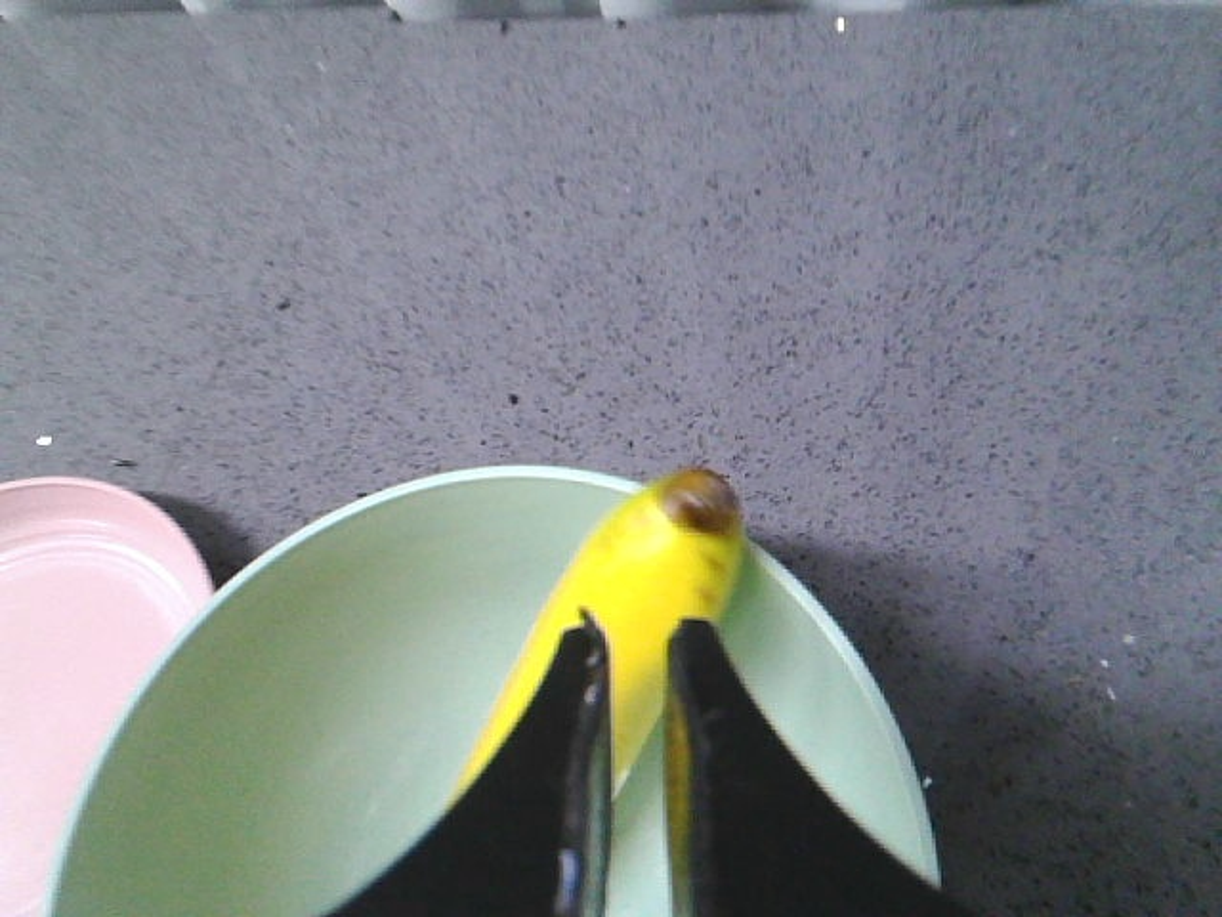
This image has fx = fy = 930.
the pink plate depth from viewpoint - 14 inches
